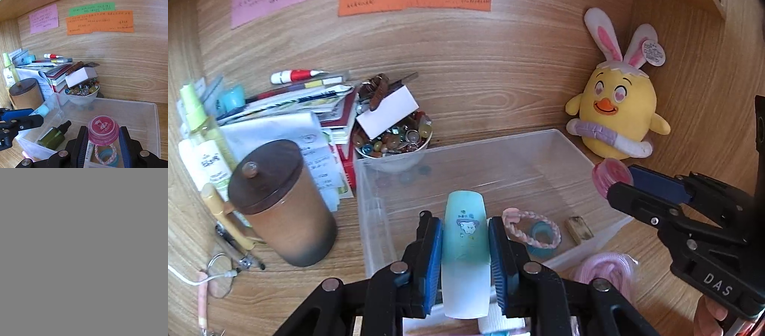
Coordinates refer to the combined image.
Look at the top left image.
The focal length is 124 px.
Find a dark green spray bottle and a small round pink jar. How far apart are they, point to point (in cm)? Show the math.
Dark green spray bottle: pixel (53, 137), depth ≈ 23.2 cm
Small round pink jar: pixel (103, 129), depth ≈ 12.1 cm
Gap across the image ≈ 11.1 cm
Depth gap = 23.2 - 12.1 = 11.1 cm
Straight-line distance = sqrt(gap across the image^2 + depth gap^2) = sqrt(11.1^2 + 11.1^2) = 15.7 cm
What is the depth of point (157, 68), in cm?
32.0
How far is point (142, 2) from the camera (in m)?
0.230
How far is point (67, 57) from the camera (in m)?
0.389
